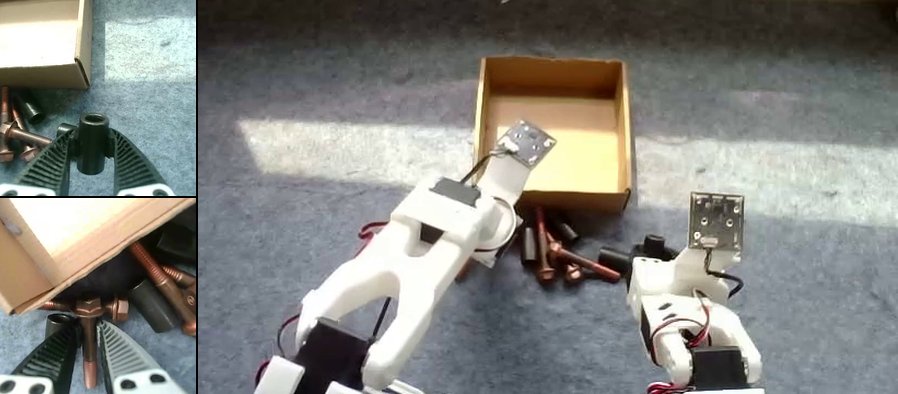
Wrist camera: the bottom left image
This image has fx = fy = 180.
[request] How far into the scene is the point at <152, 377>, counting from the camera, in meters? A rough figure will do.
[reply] Close to 0.08 m.
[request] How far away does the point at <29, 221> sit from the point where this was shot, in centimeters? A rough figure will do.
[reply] That's 13 cm.
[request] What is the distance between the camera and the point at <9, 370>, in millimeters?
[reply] Depth: 149 mm.
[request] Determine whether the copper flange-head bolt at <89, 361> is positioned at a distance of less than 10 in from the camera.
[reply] yes
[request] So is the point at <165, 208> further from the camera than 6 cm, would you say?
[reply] yes
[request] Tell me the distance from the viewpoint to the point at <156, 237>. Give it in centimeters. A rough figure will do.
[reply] Roughly 12 cm from the viewpoint.
